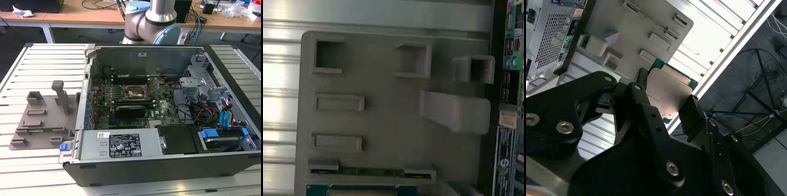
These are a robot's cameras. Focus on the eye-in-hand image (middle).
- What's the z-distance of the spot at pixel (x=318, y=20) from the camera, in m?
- 0.42 m
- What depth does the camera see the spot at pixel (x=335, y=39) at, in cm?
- 39 cm
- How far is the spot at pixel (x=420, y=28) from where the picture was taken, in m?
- 0.44 m
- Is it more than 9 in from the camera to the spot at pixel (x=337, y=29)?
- Yes
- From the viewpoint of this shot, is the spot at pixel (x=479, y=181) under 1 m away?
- Yes
